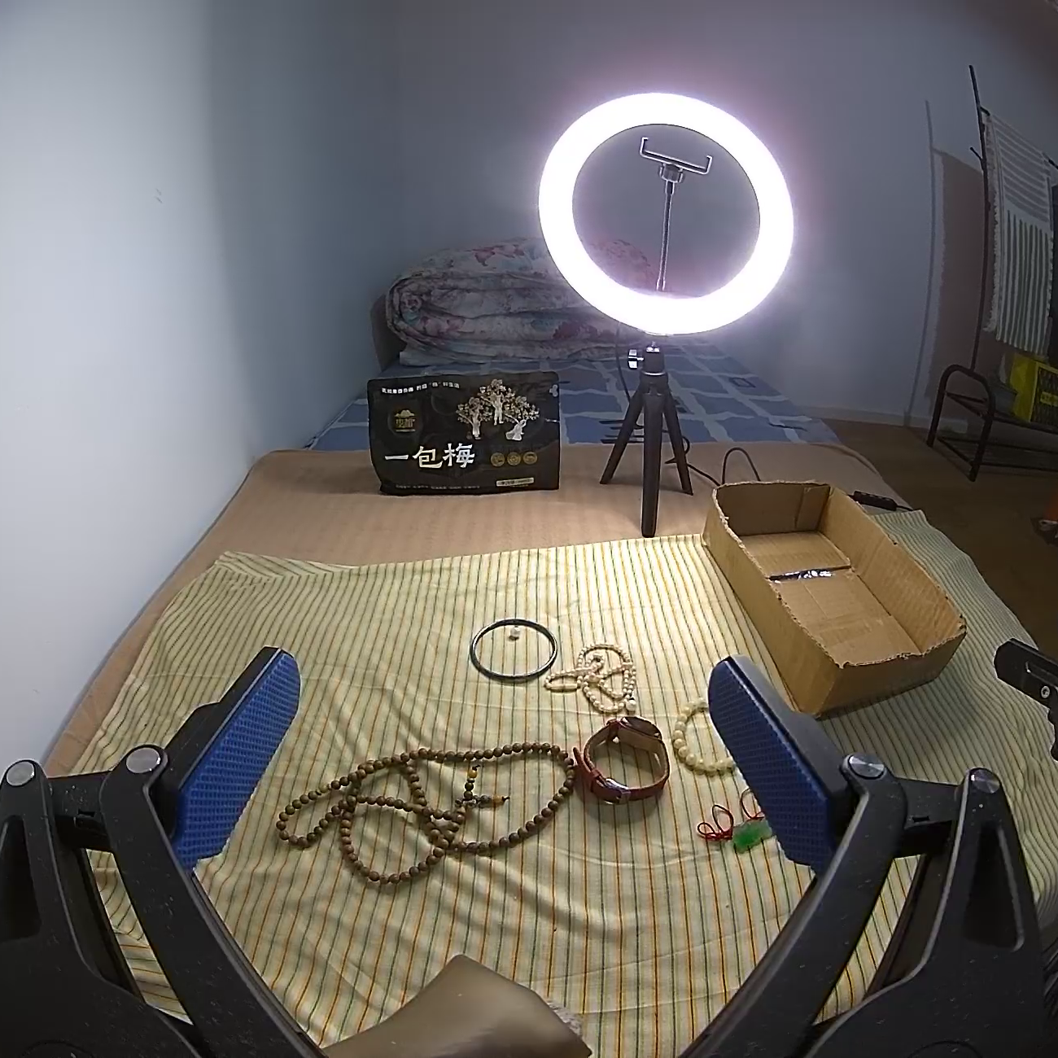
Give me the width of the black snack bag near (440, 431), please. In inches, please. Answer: Looks like 5.8 in.
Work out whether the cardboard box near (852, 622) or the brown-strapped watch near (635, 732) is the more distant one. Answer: That's the cardboard box.
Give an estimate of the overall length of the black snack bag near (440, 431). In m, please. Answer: Maybe 0.235 m.
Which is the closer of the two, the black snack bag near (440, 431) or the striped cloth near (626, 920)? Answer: Should be the striped cloth.
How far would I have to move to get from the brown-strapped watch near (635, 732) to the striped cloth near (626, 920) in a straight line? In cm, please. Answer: approx 12.8 cm
